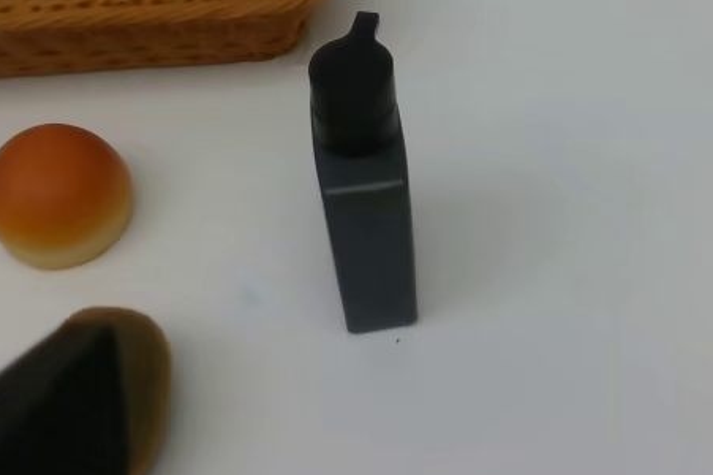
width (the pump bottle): 3.3 cm
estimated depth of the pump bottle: 36.4 cm
